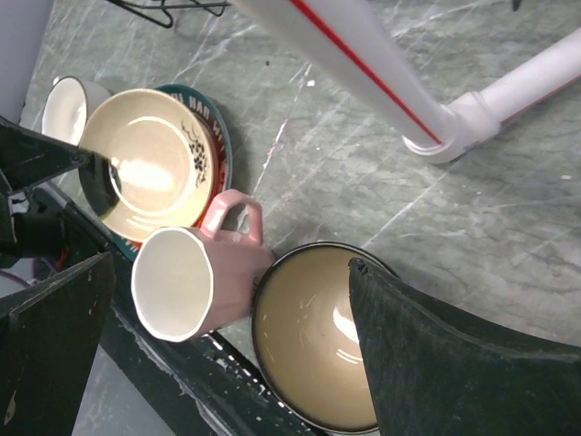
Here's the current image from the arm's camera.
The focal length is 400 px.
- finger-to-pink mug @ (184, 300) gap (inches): 7.0
